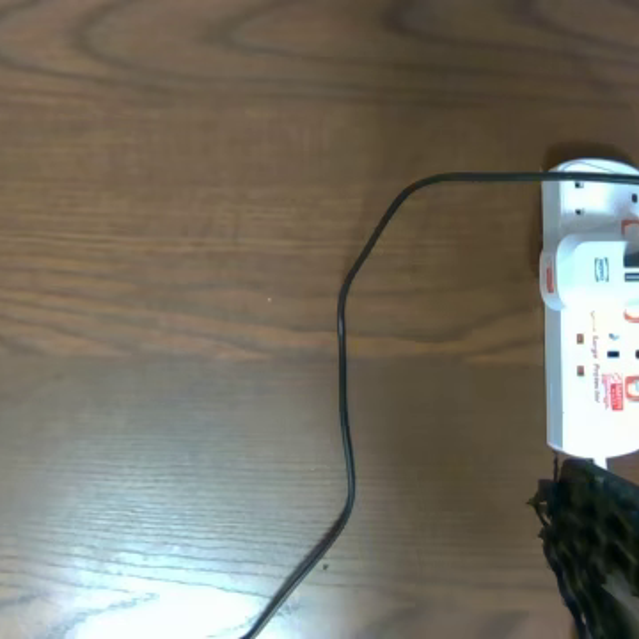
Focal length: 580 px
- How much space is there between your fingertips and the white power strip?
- 39.0 centimeters
